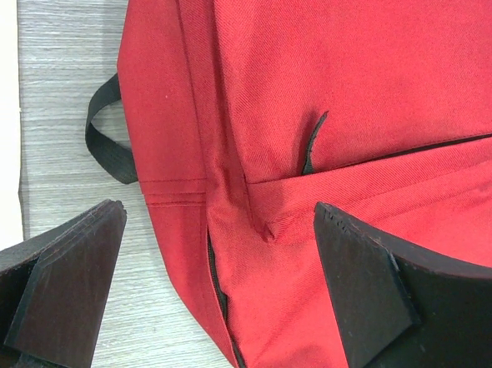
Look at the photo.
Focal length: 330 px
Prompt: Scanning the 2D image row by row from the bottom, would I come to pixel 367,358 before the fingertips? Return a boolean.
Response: True.

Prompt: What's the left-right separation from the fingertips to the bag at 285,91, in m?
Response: Roughly 0.040 meters right.

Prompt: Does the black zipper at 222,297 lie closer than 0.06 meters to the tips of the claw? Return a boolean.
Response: false

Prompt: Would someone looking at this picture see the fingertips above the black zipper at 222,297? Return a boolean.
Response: True.

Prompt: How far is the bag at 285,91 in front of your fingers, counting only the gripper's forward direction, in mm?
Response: Approx. 83 millimeters.

